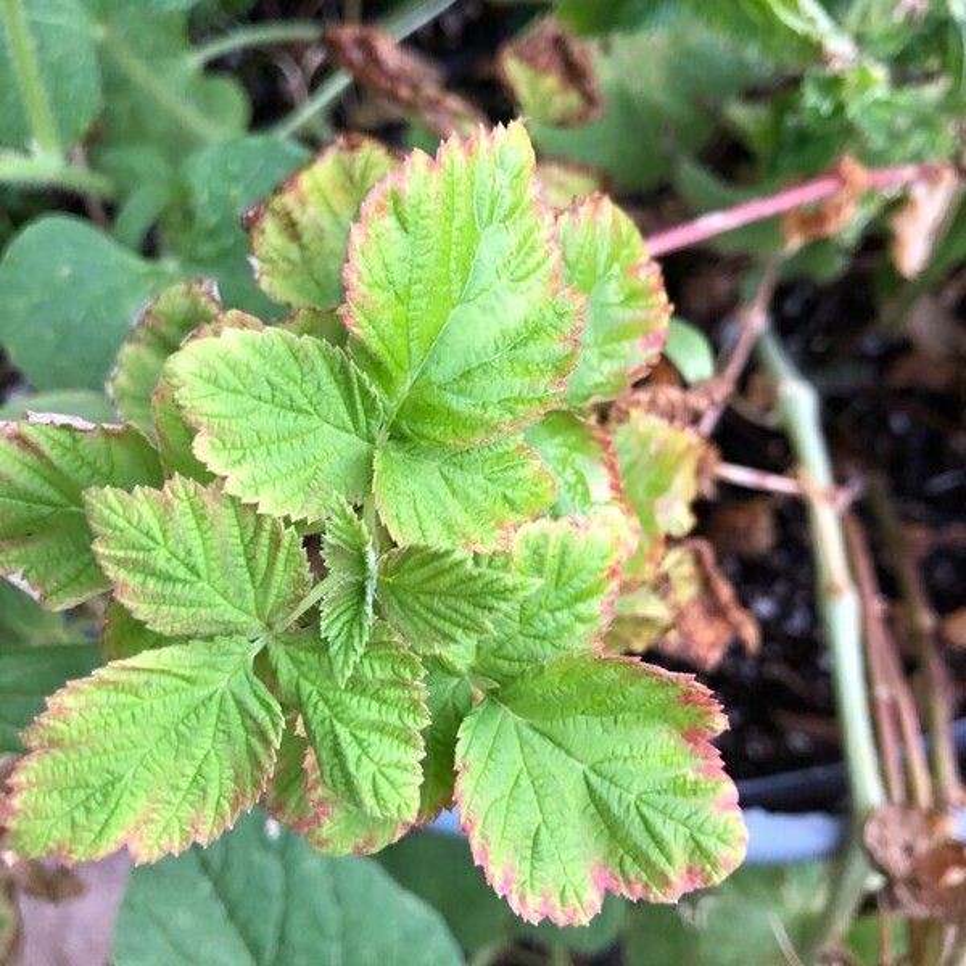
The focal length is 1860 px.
### What is the distance between the camera and the small serrated leaflet seen at (461, 292)? Use cm. Reply in plain English.
29.7 cm.

### What is the distance between the camera and the brown dried leaf seen at (400, 78)? Use cm. Reply in plain English.
38.7 cm.

### What is the distance between the camera and the red stem seen at (780, 205)? Use cm. Reply in plain English.
37.6 cm.

### What is the distance between the camera and the green leaf seen at (272, 908)? Use cm. Reply in plain English.
36.3 cm.

